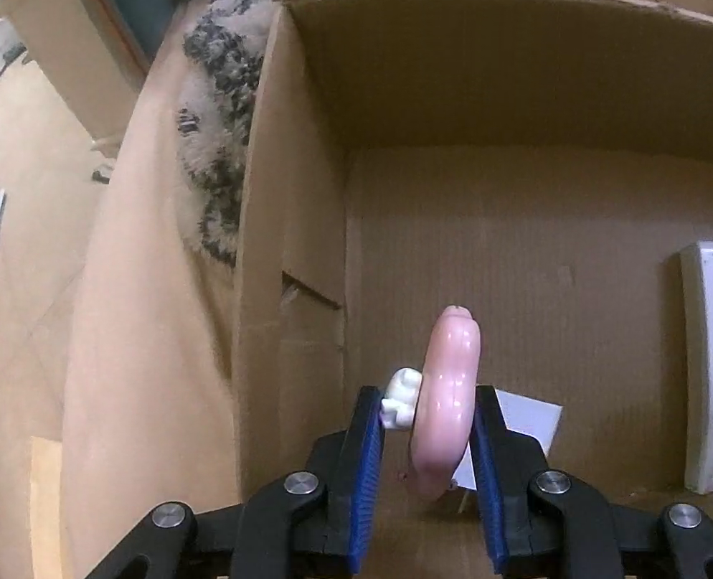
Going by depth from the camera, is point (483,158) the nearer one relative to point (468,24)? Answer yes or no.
no
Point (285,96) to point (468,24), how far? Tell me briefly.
From point (285,96) to point (468,24) it is 2.4 in.
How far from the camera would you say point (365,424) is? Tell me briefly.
Seen from the camera, point (365,424) lies at a depth of 4.0 in.
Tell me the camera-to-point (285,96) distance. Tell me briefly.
Looking through the camera, point (285,96) is about 4.8 in away.
